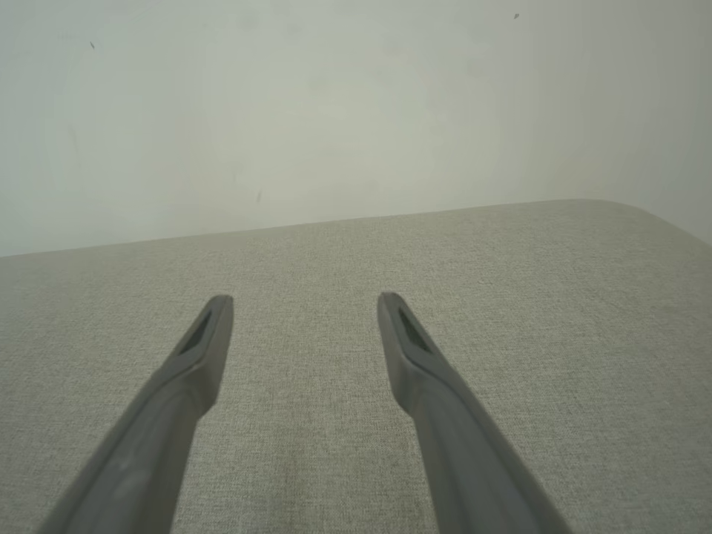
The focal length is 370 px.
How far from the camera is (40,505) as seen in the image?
158 mm

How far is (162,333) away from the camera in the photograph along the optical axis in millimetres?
269

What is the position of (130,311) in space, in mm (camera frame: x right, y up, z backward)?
(-196, -38, -299)

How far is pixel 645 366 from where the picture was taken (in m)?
0.231

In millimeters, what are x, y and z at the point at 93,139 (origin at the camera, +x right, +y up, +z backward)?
(-422, 207, -561)

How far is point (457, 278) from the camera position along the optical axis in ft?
1.048

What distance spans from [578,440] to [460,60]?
0.526 m

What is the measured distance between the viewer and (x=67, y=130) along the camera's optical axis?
0.551 metres

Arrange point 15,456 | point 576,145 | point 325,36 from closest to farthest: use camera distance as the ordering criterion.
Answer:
point 15,456, point 325,36, point 576,145

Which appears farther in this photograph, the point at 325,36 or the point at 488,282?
the point at 325,36

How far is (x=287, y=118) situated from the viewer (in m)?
0.570

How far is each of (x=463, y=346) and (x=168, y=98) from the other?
55.7cm

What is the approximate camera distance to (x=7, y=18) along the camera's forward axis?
1.570ft

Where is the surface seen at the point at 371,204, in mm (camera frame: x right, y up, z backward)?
(26, 106, -640)

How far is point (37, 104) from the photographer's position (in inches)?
20.89

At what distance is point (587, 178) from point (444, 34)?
32.7cm

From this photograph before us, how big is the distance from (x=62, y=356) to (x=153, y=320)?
0.231 ft

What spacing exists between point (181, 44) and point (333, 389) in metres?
0.546

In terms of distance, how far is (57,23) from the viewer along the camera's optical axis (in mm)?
489

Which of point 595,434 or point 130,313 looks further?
point 130,313

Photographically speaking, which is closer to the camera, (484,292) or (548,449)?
(548,449)

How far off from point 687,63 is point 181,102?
0.739 m

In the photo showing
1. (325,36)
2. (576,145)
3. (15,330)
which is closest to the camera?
(15,330)
